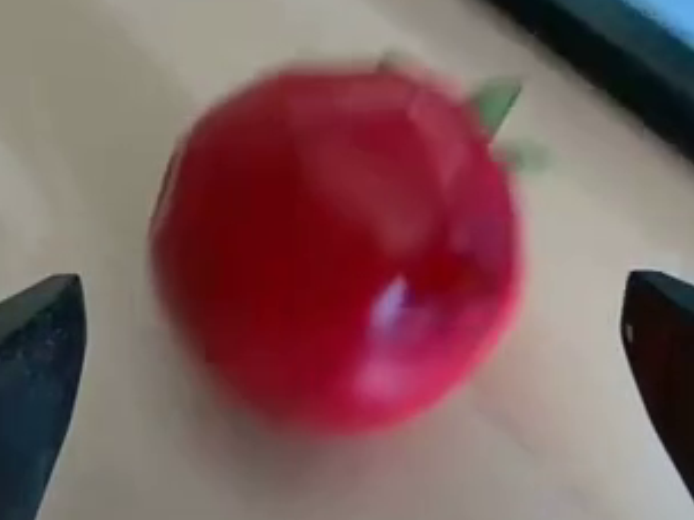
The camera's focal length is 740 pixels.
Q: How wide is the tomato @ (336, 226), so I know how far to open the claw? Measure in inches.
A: 2.4 in
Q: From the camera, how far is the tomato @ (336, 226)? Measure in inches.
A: 4.6 in
